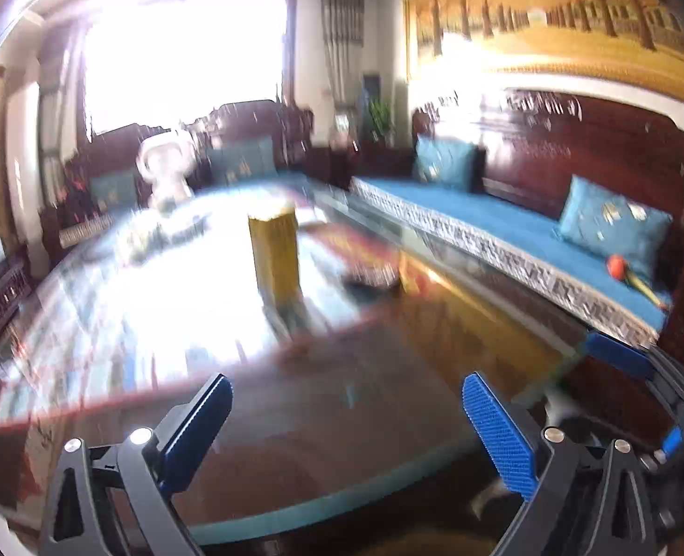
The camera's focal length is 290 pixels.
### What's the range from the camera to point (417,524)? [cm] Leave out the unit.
13.3

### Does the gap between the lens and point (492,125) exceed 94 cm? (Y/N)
Y

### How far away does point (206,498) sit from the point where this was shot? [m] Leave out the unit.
0.139

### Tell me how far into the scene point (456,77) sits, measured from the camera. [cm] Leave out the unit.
142.4

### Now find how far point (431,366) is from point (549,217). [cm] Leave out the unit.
129.2

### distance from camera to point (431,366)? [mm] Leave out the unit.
263

